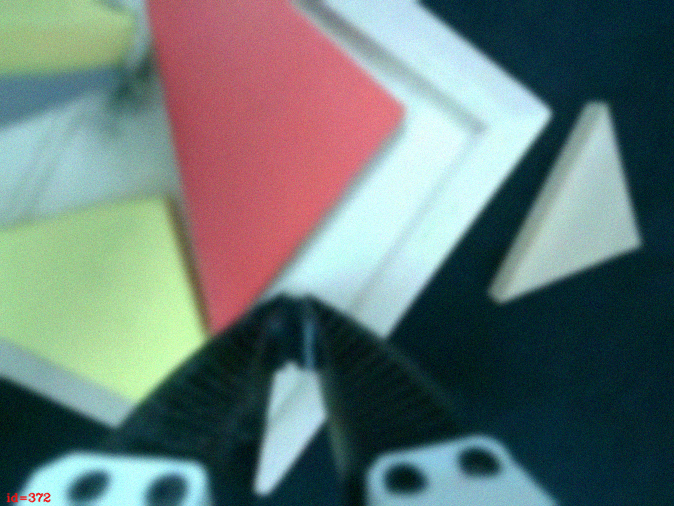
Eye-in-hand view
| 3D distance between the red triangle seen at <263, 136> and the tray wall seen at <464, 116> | 0.046 m |
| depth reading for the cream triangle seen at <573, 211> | 0.111 m |
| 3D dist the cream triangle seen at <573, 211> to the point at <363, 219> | 0.048 m |
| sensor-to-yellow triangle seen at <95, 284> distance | 0.117 m |
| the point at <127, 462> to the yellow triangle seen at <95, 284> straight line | 0.055 m |
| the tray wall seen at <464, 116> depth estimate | 0.109 m |
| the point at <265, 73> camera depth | 0.104 m |
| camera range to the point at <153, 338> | 0.122 m |
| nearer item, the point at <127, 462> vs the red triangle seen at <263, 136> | the point at <127, 462> |
